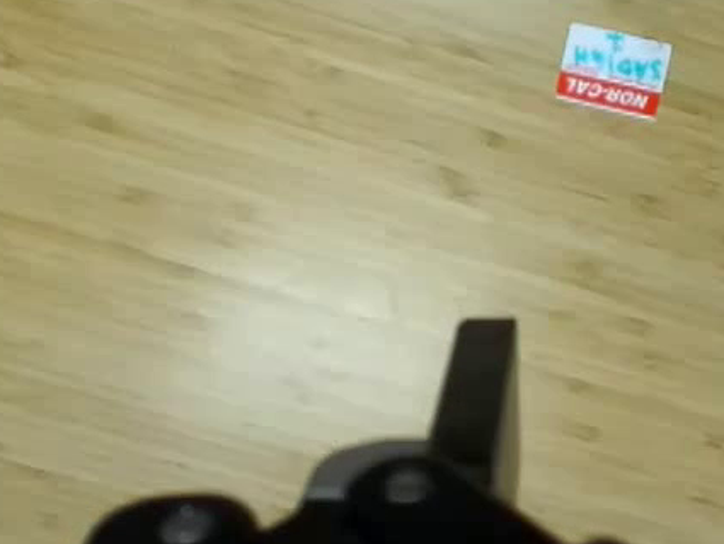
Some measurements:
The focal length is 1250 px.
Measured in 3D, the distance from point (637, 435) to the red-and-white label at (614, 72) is 7.6 in.
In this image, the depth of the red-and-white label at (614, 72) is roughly 23.8 in.
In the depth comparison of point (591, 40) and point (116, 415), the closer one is point (591, 40).
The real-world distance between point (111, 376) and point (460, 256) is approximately 7.6 in.
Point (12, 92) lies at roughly 26.3 in from the camera.
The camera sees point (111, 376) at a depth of 27.5 in.
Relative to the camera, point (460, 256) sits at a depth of 25.4 in.
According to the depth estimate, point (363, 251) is 25.8 in from the camera.
